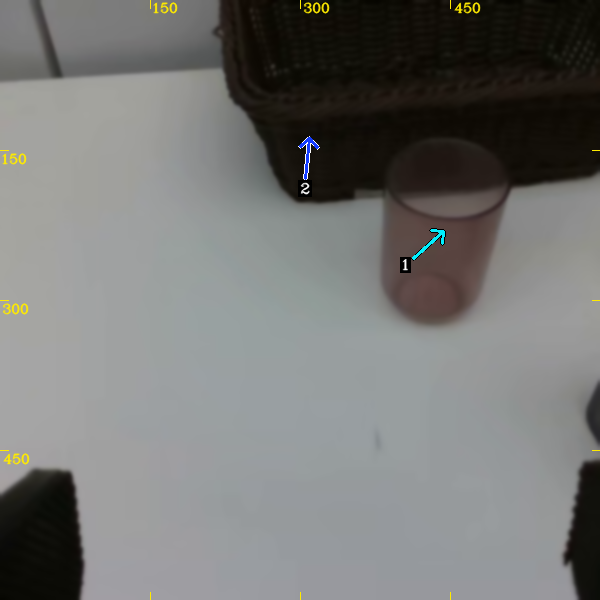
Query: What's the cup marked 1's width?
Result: 2.5 in
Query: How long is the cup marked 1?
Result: 4.5 in
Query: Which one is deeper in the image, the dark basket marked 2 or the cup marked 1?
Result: The dark basket
